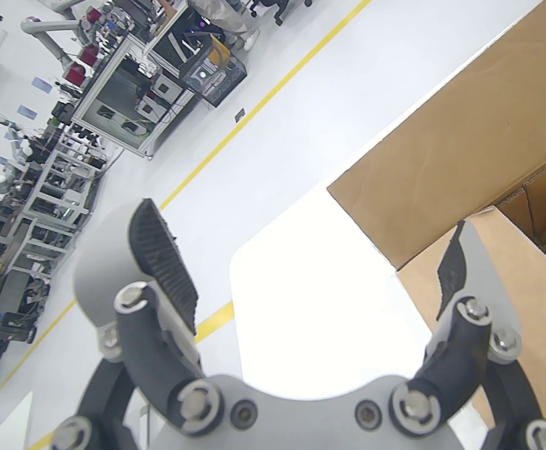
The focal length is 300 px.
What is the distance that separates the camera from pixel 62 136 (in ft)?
15.094

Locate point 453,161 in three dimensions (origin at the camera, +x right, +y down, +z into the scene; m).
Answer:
(0.173, -0.060, 0.258)

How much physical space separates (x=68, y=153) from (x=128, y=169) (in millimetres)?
1361

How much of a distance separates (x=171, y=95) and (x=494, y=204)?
11.214 ft

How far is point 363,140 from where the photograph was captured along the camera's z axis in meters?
1.426

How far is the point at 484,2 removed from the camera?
117.1 cm

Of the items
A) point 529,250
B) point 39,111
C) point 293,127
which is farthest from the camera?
point 39,111

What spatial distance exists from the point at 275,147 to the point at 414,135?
67.34 inches

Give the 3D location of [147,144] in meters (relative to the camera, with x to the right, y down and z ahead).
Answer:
(-1.420, -0.923, 3.447)

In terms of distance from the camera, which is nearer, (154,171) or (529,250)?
(529,250)

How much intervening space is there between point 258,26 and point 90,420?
11.387ft

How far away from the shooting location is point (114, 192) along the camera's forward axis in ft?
13.621

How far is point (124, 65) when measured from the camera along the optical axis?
3.272m

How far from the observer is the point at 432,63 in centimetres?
127.8

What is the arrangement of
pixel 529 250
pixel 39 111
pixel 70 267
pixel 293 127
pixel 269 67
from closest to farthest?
1. pixel 529 250
2. pixel 293 127
3. pixel 269 67
4. pixel 70 267
5. pixel 39 111

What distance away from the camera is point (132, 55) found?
3351mm

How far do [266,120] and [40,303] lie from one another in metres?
4.487

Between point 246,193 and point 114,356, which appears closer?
point 114,356

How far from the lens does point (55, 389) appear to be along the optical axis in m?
3.044

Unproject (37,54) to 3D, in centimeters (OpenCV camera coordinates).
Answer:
(-386.8, -276.6, 480.7)

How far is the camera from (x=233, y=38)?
9.595 feet

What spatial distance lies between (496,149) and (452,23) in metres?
1.544
